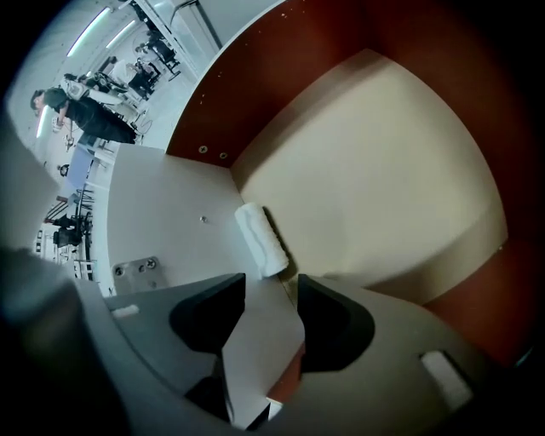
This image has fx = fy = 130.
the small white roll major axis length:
8.1 cm
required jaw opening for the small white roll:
3.2 cm
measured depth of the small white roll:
13.5 cm
